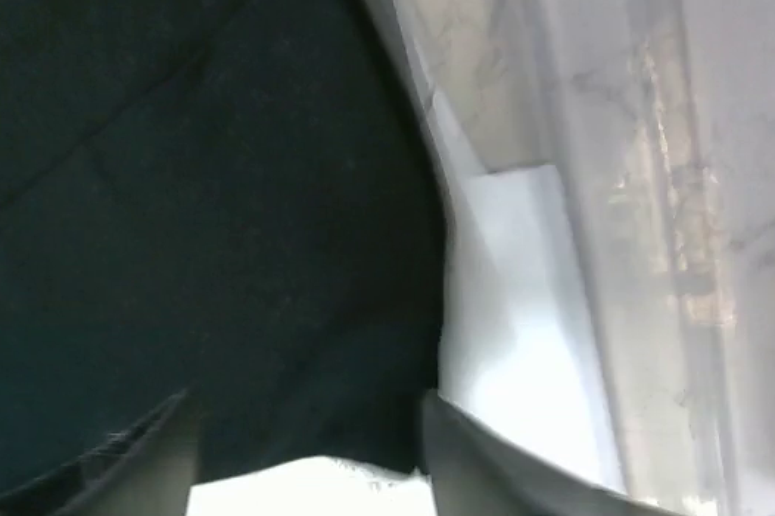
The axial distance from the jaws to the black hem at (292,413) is 3.7 centimetres.
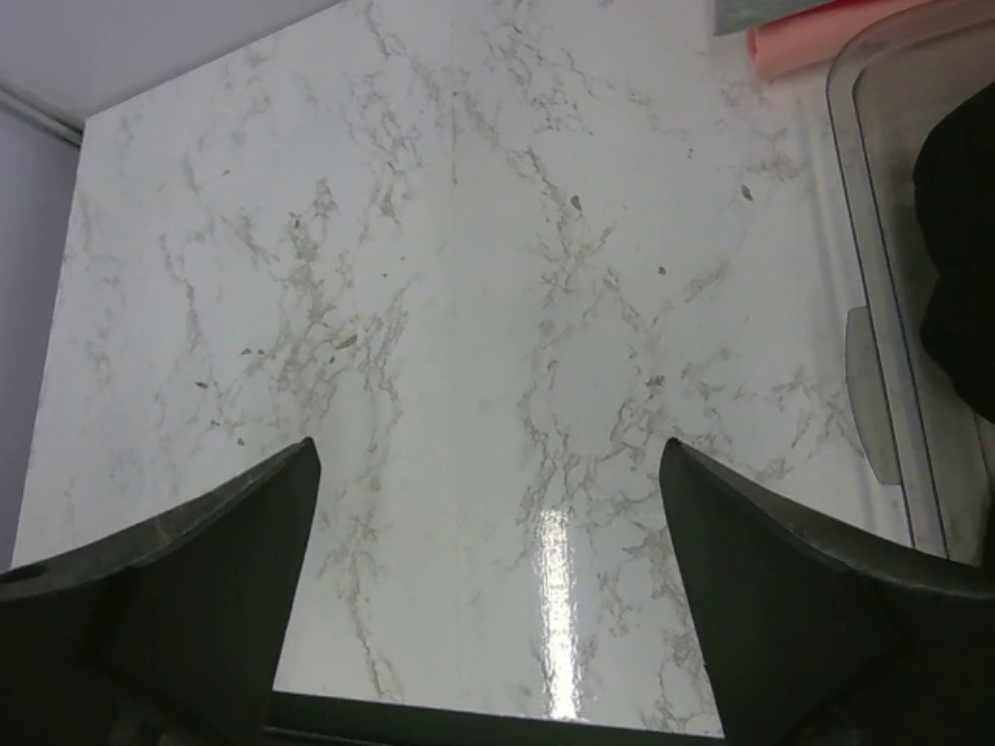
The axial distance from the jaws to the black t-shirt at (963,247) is 17.3 centimetres.
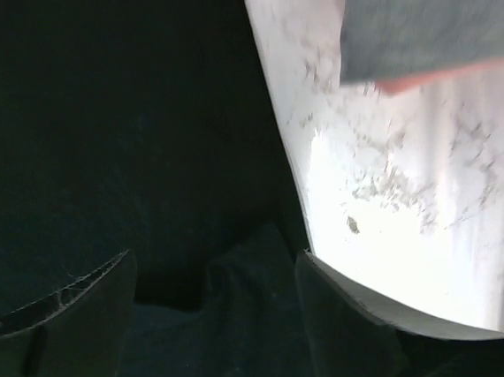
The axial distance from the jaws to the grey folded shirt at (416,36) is 1.1 centimetres.
